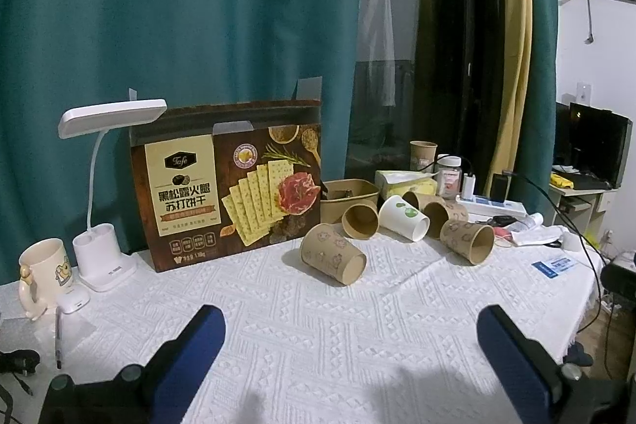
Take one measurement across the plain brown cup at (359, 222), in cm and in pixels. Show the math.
Physical span: about 7.4 cm
Edges: (341, 222), (378, 222)
Span in the image = 378 - 341 = 37 px
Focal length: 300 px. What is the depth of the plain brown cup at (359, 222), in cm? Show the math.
Distance = focal length * physical span / span in the image = 300 * 7.4 / 37 = 60.0 cm
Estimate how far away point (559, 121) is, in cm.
139.3
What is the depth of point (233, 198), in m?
0.475
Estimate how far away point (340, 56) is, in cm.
55.7
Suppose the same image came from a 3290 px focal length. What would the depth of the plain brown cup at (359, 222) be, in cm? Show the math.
Distance = focal length * physical span / span in the image = 3290 * 7.4 / 37 = 658.0 cm
